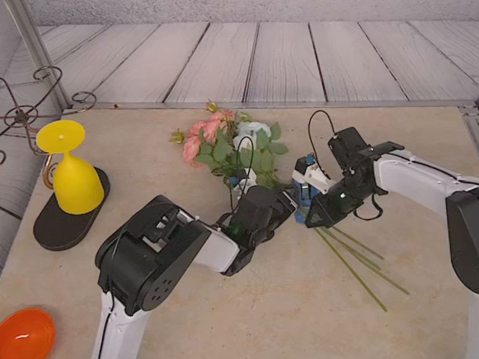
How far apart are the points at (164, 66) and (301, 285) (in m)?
0.655
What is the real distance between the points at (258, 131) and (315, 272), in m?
0.349
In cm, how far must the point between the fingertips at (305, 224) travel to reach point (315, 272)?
10.1
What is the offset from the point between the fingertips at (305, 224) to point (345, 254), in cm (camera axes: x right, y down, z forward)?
7.3, 5.0, -5.2
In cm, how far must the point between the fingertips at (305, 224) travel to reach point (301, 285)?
12.4
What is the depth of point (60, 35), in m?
1.107
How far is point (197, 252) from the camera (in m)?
0.584
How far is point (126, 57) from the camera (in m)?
1.161
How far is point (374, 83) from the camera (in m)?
1.233
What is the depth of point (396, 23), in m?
1.090
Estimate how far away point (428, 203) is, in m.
0.627
